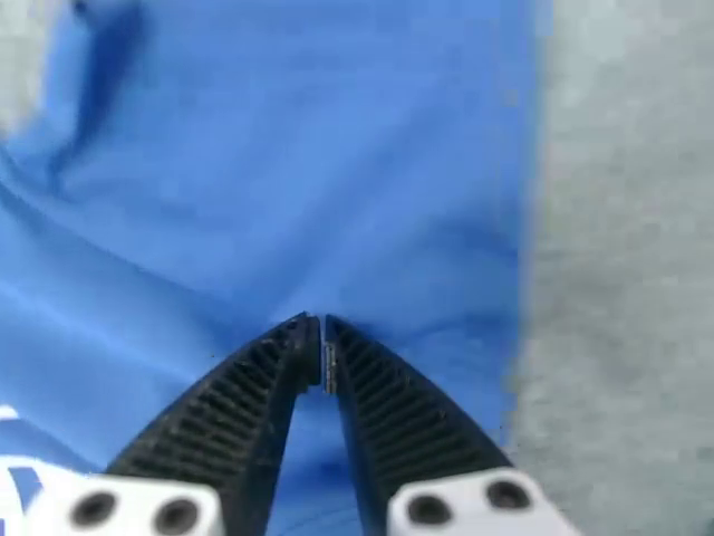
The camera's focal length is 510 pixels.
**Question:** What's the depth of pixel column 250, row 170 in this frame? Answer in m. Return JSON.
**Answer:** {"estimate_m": 0.122}

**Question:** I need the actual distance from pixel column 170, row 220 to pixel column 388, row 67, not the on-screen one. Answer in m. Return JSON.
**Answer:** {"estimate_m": 0.065}

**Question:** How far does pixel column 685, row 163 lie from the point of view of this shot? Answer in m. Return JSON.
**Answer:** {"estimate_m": 0.121}

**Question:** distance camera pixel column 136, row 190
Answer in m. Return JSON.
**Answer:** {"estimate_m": 0.125}

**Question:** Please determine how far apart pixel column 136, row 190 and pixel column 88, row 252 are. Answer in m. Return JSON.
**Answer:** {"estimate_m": 0.023}

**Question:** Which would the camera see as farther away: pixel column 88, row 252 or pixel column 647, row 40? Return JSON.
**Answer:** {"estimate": "pixel column 88, row 252"}

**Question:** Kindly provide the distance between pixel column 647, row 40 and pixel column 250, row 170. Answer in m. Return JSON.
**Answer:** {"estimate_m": 0.094}

